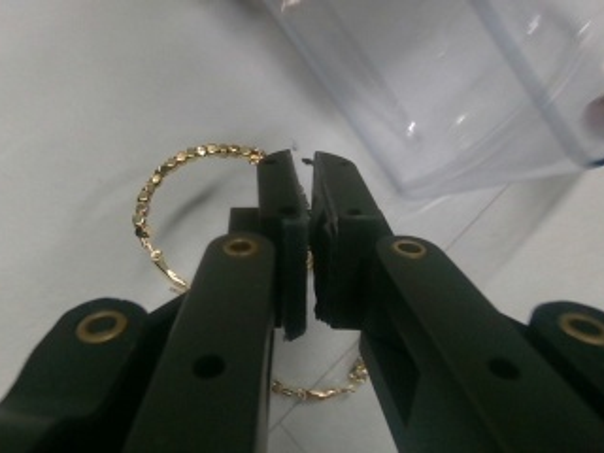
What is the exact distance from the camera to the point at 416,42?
14.6cm

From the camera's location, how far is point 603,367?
0.059m

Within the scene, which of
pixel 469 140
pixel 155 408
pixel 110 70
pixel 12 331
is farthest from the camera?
pixel 469 140

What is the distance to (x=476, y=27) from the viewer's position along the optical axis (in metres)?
0.154

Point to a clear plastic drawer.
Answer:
(459,85)

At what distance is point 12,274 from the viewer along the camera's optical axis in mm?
102

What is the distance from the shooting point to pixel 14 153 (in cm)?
10.9

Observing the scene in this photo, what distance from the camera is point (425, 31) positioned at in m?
0.148

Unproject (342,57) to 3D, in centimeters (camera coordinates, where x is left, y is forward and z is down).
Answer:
(-1.3, 13.9, -5.7)

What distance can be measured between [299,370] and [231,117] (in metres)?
0.077

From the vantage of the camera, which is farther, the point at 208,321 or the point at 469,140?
the point at 469,140

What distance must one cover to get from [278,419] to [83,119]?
0.101m

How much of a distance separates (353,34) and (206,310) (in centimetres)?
11.6

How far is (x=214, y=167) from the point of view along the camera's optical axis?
0.397ft

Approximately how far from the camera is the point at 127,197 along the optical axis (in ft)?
0.372

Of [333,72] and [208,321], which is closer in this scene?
[208,321]

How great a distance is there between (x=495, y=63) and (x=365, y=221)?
0.345 feet

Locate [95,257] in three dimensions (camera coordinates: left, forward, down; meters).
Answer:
(0.057, 0.108, 0.009)
